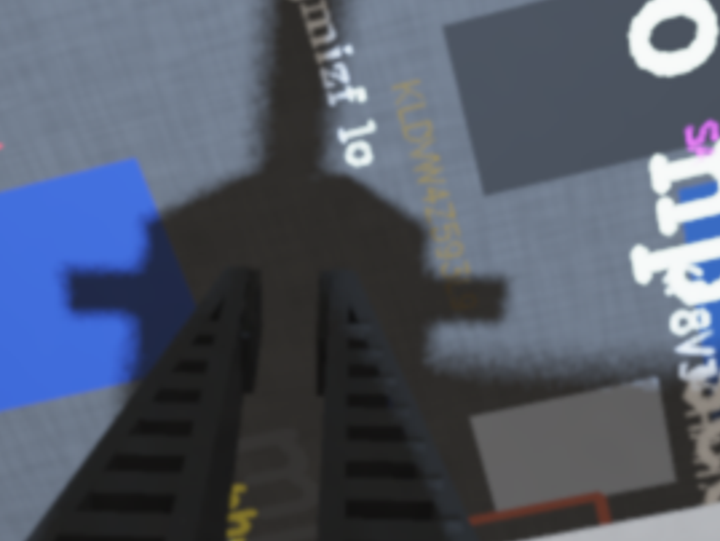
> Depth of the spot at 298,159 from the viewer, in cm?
21.6 cm.
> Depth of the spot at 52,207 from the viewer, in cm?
22.2 cm.
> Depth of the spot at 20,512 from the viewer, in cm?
27.3 cm.
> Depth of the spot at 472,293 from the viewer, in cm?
23.5 cm.
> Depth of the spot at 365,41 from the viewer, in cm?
20.1 cm.
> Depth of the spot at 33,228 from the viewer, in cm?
22.5 cm.
